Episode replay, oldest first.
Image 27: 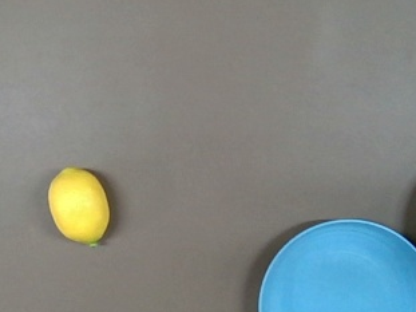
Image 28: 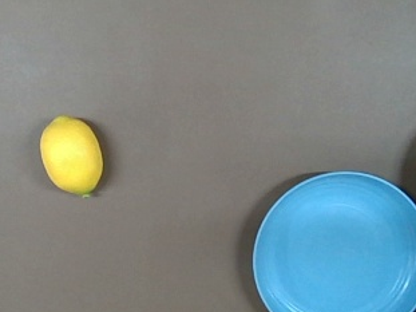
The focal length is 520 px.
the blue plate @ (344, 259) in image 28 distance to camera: 58.7cm
